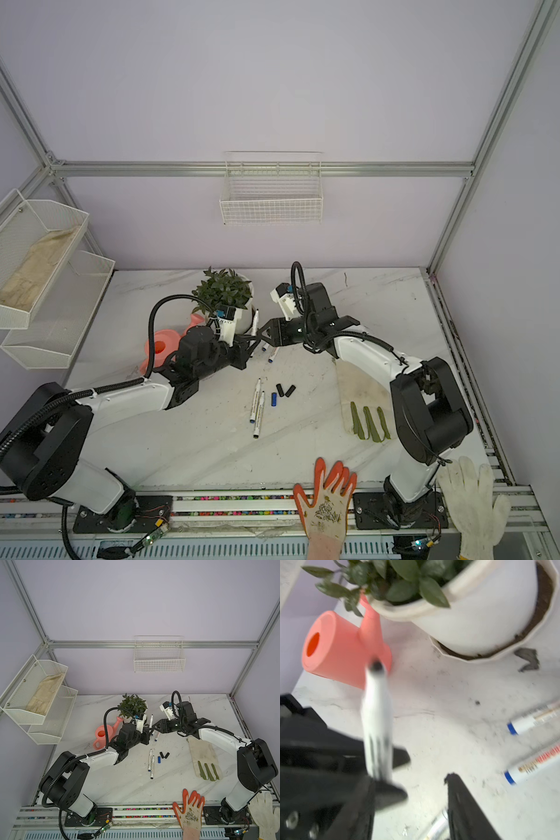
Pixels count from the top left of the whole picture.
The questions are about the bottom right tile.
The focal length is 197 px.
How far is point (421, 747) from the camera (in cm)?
27.4
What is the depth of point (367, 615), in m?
0.271
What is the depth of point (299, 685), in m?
0.578
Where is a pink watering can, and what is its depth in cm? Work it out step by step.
Location: (340, 655)
Opposite edges: (304, 669), (381, 634)
Apparent span = √((381 - 304)² + (669 - 634)²) = 85 px
Actual span ≈ 12.9 cm
Depth = focal length · actual span / apparent span = 197 · 12.9 / 85 = 29.9 cm
